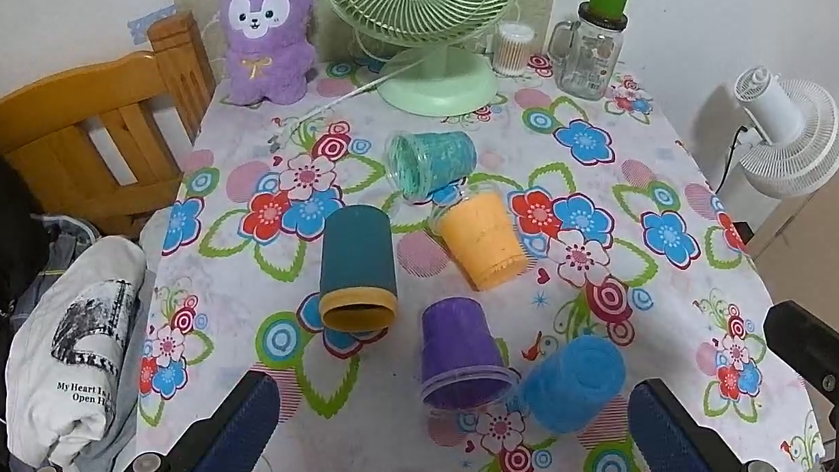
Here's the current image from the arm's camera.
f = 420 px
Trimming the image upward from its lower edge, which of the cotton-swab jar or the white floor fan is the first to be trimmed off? the white floor fan
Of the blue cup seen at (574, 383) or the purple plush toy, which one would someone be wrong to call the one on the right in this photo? the purple plush toy
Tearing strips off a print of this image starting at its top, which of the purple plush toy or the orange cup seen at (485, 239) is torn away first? the purple plush toy
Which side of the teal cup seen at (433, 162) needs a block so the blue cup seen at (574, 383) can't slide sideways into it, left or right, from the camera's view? right
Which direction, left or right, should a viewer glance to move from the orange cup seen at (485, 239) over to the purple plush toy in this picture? left
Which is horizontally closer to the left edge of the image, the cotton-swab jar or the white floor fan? the cotton-swab jar
